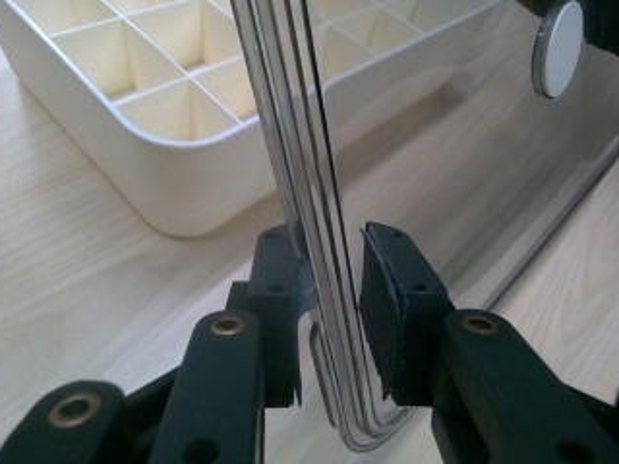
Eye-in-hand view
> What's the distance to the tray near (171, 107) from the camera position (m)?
Along the camera's viewing axis, the tray near (171, 107) is 0.223 m out.
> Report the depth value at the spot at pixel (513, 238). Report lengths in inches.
From where the picture was taken, the spot at pixel (513, 238) is about 11.1 in away.
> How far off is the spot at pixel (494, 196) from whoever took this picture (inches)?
The z-distance from the camera to the spot at pixel (494, 196) is 11.7 in.
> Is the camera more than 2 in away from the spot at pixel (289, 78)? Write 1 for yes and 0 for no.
1
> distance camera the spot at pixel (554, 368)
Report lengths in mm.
The estimated depth of the spot at pixel (554, 368) from the camera is 231 mm.
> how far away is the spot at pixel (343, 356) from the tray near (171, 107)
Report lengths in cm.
A string stretched from the tray near (171, 107) to the spot at pixel (343, 356) would measure 17.6 cm.
